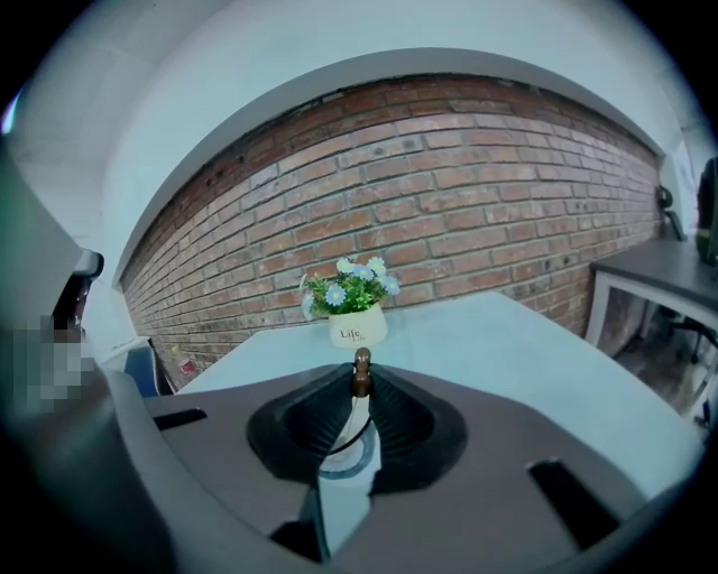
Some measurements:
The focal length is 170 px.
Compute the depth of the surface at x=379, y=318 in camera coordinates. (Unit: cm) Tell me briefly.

I'd estimate 33.2 cm.

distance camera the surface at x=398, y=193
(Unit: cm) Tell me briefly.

Its depth is about 40.5 cm.

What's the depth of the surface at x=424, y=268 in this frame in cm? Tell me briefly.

Around 43.8 cm.

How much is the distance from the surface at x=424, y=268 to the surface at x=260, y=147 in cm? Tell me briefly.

Estimated: 65.4 cm.

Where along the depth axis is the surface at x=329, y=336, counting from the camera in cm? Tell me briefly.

Looks like 41.8 cm.

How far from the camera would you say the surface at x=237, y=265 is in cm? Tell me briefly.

It's 53.1 cm away.

